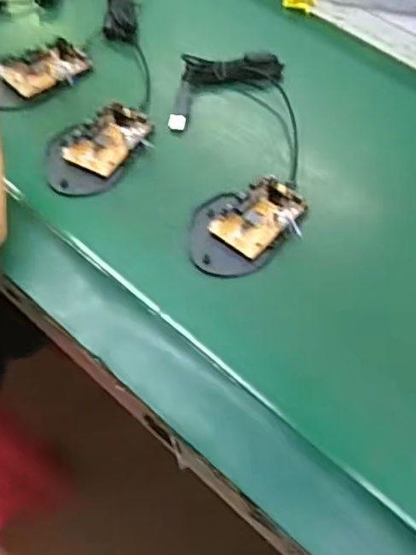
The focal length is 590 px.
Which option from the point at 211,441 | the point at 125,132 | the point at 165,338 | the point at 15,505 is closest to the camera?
the point at 211,441

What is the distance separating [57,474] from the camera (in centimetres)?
97.4

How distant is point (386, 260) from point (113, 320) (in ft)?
1.374

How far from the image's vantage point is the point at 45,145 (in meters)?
0.527

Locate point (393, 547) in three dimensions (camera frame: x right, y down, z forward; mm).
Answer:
(110, 161, 339)

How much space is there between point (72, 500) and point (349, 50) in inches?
31.08

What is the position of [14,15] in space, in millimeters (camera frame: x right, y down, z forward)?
(-203, -274, 652)

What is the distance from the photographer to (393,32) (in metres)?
0.652

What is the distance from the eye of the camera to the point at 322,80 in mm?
662

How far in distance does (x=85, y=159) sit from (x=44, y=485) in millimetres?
659

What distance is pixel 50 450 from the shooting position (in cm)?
97.5

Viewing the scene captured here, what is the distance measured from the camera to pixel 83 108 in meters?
0.558

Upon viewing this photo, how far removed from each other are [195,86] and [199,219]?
16.6cm

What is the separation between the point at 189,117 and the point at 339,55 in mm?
207

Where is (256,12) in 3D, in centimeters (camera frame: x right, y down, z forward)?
(5.5, -29.1, 67.1)

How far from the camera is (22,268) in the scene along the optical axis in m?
0.444

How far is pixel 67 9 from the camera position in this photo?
2.144 ft

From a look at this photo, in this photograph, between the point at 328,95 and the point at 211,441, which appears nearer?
the point at 211,441

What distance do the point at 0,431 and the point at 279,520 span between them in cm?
72.3

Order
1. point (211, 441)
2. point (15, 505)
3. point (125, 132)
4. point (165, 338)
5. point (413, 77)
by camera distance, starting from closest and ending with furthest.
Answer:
point (211, 441)
point (165, 338)
point (125, 132)
point (413, 77)
point (15, 505)

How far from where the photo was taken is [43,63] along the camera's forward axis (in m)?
0.573

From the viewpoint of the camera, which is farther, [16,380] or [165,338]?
[16,380]
